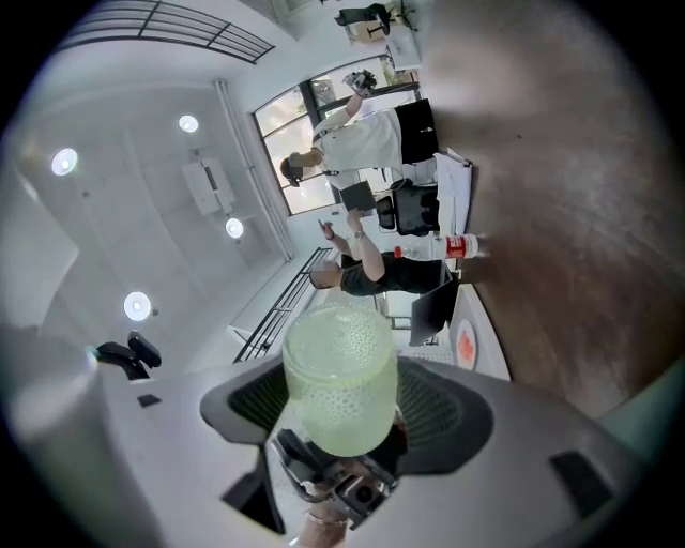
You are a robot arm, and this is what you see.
**Question:** Guess how far pixel (269, 398) is from the lens.
**Answer:** 0.078m

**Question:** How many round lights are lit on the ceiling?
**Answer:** There are four round lights lit on the ceiling.

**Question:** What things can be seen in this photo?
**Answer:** In view are a pale green cup, a gripper, two people, a plastic bottle, laptops, a plate, tables, windows and ceiling lights.

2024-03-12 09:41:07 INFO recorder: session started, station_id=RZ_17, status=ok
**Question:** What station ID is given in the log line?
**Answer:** The station ID in the log line is RZ_17.

**Question:** Estimate how far from the lens pixel (468, 240) is.
**Answer:** 0.346m

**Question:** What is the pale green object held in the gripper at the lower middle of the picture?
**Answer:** A textured cup

**Question:** Looking at this photo, what's the depth of pixel (259, 259)?
**Answer:** 5.053m

**Question:** Does the camera see pixel (443, 208) at a greater distance than the cup at (339, 390)?
**Answer:** yes

